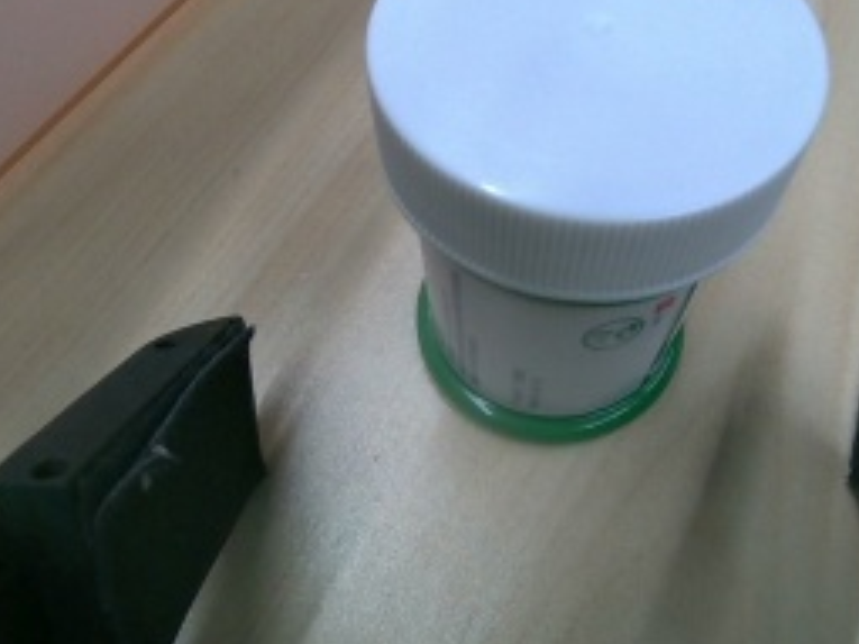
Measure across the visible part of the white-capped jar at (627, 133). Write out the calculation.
Actual size ≈ 3.9 cm
Edge pixels: (400, 205), (827, 71)
Size in pixels = √((827 - 400)² + (205 - 71)²) = 448 px
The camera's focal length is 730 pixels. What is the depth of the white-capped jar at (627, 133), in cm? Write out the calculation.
Depth = focal length × actual size / size in pixels = 730 × 3.9 / 448 = 6.4 cm
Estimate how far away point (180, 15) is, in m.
0.143
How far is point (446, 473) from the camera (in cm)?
10.3
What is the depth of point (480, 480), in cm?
10.3
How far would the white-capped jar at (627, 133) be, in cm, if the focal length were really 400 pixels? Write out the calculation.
Depth = focal length × actual size / size in pixels = 400 × 3.9 / 448 = 3.5 cm
